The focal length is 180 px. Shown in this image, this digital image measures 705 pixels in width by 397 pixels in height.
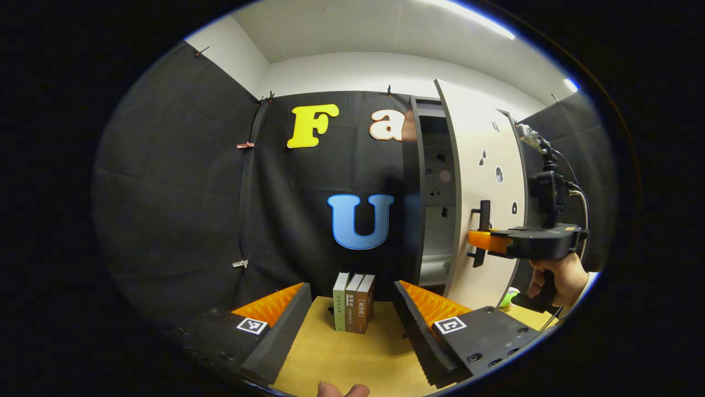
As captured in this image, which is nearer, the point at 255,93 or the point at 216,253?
the point at 216,253

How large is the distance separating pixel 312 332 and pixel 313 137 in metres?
1.078

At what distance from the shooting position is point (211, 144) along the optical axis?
1.830 feet

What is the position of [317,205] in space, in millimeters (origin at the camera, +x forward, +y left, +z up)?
(890, 176, -32)

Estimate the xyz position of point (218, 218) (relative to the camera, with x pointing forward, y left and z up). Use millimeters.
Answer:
(625, 598, -90)

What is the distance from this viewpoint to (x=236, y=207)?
755 mm

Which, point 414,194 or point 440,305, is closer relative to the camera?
point 440,305

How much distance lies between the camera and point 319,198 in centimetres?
89.2

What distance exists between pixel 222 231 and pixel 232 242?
9.5 centimetres

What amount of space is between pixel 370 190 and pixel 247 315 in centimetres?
85.2

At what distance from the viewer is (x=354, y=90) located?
36.85 inches

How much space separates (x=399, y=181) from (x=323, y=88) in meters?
0.865

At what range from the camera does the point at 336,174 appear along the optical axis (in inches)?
35.48

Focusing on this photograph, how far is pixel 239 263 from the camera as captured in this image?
701mm

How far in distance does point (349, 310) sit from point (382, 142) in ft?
3.009

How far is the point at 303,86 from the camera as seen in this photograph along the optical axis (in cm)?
96.2

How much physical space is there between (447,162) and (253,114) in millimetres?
1143

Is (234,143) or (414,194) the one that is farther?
(234,143)

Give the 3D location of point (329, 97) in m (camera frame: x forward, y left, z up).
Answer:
(0.926, 0.140, 0.730)

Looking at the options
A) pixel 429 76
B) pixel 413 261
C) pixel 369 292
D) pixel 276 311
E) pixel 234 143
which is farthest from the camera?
pixel 429 76

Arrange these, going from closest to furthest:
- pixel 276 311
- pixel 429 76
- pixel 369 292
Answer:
1. pixel 276 311
2. pixel 369 292
3. pixel 429 76

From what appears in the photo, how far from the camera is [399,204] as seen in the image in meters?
0.883

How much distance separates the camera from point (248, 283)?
74.7 centimetres
